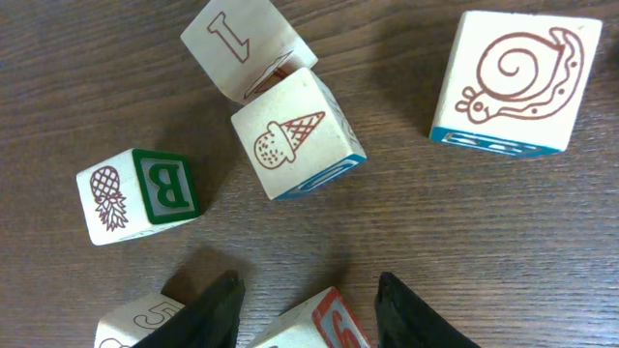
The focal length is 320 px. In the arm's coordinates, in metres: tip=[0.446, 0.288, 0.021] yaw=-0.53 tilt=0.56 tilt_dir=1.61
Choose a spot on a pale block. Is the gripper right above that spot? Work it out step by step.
Pale block: pixel (520, 59)
Where the gripper would land: (329, 265)
Gap right in the picture ≈ 0.056 m
Gap up in the picture ≈ 0.062 m
Picture right, in the arm's axes = (cos(yaw), sin(yaw)) = (cos(-0.53), sin(-0.53)) = (0.863, -0.506)
Picture up, in the arm's axes = (-sin(yaw), cos(yaw)) = (0.506, 0.863)
Move = gap right · picture right + gap up · picture up = 0.056 · (0.863, -0.506) + 0.062 · (0.506, 0.863) = (0.080, 0.025) m
Target = tip + move = (0.446, 0.288) + (0.080, 0.025) = (0.526, 0.313) m
Distance to move = √(0.080² + 0.025²) = 0.084 m
Lined up (within 0.02 m)? 0.084 ≥ 0.02, so no
